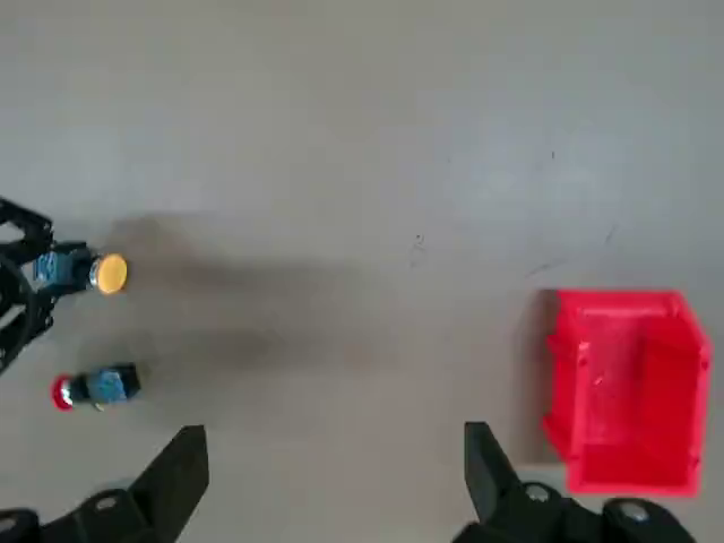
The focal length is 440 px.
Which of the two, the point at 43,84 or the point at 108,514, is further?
the point at 43,84

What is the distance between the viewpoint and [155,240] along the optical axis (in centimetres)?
46.5

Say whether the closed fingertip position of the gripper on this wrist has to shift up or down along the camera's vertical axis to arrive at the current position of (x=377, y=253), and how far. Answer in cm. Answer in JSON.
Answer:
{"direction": "up", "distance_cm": 7.5}

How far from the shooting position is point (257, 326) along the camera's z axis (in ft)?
1.54

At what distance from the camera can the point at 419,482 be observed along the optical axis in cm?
47.9

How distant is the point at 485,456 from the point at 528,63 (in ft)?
1.37

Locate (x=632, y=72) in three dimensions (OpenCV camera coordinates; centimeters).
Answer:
(25.9, -19.3, 41.8)

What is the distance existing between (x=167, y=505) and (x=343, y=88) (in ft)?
1.33

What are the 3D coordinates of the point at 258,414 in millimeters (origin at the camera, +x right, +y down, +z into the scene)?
(-116, 156, 481)

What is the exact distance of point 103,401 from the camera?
1.497 feet

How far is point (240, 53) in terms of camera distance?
0.44 m

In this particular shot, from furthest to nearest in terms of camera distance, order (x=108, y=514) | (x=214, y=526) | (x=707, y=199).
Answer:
(x=214, y=526)
(x=707, y=199)
(x=108, y=514)

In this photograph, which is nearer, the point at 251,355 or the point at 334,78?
the point at 334,78

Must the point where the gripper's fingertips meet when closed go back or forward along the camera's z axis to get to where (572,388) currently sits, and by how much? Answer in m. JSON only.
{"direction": "forward", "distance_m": 0.239}

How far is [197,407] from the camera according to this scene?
0.48 m

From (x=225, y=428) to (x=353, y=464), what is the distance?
147 mm

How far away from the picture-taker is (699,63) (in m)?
0.41

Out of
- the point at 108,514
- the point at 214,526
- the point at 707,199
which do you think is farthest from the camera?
the point at 214,526

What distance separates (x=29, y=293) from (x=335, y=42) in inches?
13.87

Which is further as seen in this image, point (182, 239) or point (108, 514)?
point (182, 239)

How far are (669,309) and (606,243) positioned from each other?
3.23 inches

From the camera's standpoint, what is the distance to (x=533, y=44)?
0.42 metres

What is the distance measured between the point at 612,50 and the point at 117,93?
0.50 m

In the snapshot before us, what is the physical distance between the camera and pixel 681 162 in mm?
424

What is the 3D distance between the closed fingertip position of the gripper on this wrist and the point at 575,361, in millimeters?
304

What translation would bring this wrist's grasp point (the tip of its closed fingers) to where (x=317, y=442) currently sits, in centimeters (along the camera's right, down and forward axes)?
(-4.2, 13.2, 32.5)

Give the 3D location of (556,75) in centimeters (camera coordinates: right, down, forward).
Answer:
(18.7, -19.3, 42.2)
